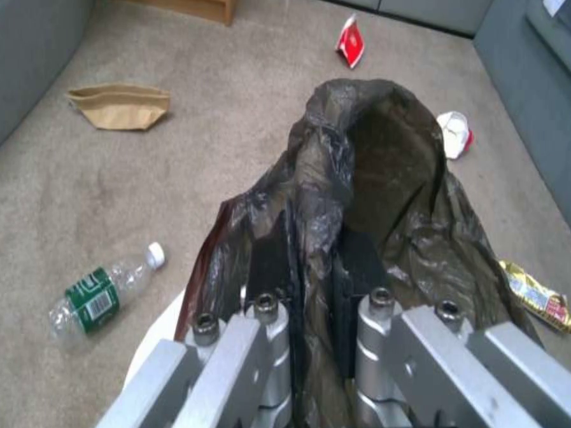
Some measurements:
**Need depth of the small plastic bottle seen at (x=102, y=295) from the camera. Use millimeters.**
463 mm

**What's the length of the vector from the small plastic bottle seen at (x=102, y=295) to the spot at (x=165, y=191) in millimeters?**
229 mm

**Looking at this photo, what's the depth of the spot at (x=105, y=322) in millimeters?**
498 mm

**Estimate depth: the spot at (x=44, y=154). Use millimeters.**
640 mm

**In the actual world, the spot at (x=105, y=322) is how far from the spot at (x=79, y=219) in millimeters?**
179 mm

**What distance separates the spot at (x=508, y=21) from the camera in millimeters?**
1104 mm

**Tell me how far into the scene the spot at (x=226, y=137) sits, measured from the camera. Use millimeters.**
773 mm

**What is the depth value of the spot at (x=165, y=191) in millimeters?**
652 mm

